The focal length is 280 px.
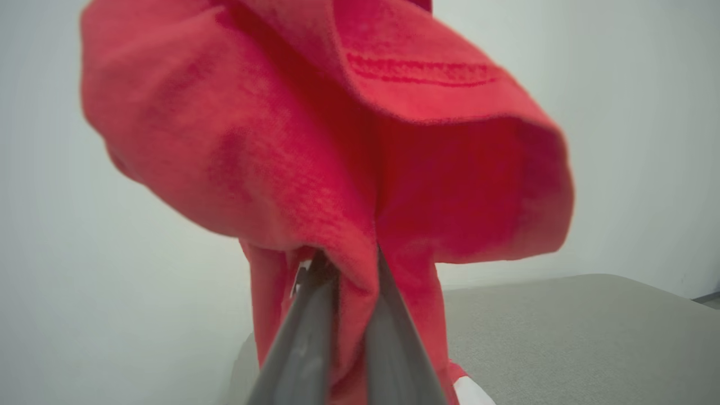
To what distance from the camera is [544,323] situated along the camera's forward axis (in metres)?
0.519

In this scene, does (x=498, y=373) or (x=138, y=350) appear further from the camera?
(x=138, y=350)

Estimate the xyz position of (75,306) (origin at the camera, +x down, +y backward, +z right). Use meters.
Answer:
(0.162, -0.506, -0.553)

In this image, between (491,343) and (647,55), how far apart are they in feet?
2.638

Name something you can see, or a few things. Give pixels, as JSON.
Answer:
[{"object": "red clothing", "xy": [315, 140]}]

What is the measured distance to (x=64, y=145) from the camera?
1.432ft

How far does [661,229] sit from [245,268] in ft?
3.855

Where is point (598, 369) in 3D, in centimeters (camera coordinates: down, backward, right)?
(22.3, -39.9, 35.8)

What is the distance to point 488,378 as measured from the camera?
1.248 ft

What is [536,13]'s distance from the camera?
1.794 feet

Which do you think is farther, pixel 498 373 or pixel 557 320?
pixel 557 320

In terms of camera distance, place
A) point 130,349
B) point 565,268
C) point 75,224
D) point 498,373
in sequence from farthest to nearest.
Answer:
1. point 565,268
2. point 130,349
3. point 75,224
4. point 498,373

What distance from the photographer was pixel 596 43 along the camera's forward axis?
599 millimetres

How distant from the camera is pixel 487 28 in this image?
1.754 feet

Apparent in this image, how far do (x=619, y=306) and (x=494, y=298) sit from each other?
26.3cm

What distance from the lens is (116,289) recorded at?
51.9 cm

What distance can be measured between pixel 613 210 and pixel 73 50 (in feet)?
3.949

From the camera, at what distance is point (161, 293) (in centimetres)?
54.3
